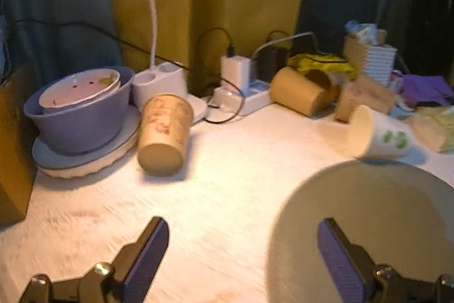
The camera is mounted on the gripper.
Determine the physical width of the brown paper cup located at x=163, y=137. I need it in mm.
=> I'd say 56 mm.
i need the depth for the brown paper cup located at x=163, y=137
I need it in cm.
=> Roughly 24.0 cm.
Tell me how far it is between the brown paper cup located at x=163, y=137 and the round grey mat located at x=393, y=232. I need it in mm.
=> Best guess: 260 mm.
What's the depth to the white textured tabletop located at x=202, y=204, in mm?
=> I'd say 241 mm.
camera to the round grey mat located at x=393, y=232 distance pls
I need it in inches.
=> I'd say 8.2 in.
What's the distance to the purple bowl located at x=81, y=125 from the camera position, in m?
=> That's 0.231 m.
